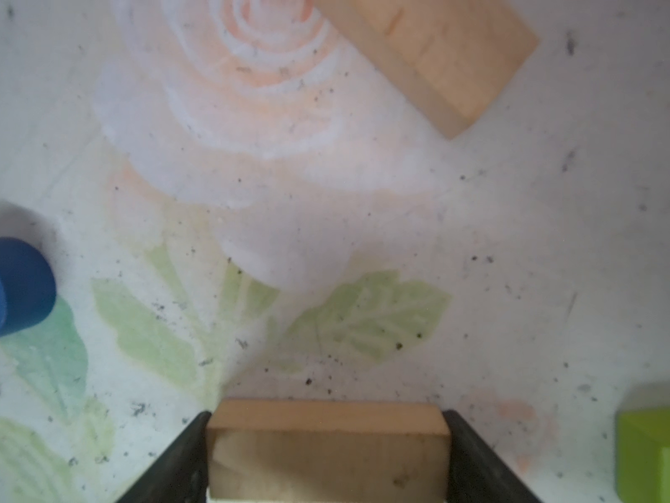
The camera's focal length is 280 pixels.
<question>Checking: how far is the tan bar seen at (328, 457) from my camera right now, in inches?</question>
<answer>3.2 in</answer>
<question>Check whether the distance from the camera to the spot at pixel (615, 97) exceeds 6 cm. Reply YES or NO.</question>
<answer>YES</answer>
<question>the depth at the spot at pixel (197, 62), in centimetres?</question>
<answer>8.7 cm</answer>
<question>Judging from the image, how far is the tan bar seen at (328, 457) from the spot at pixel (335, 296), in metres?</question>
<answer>0.045 m</answer>
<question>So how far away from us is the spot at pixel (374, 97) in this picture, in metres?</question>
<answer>0.088 m</answer>
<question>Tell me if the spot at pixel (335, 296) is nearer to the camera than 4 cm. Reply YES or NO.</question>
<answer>NO</answer>
